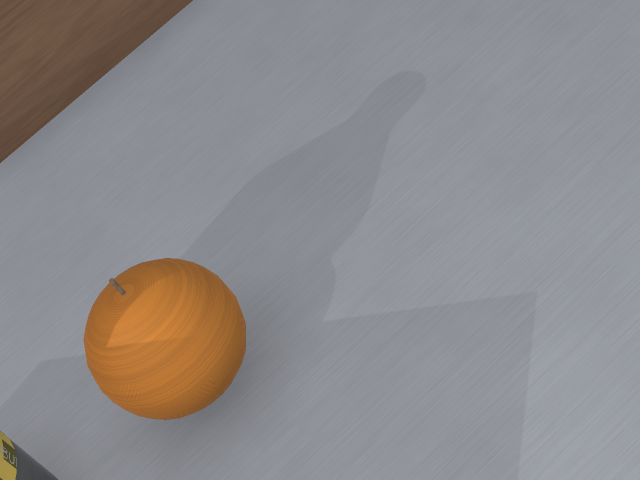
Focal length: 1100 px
The z-distance from the camera to point (215,310) is 51 centimeters.
Between point (439,160) and point (169,330), the one that comes first in depth is point (169,330).
The front-to-back separation from point (179,305) back to point (296,209) is 11 centimeters.
Point (231,318) sits 52 centimeters from the camera.
In camera coordinates, point (579,209) has a depth of 51 centimeters.
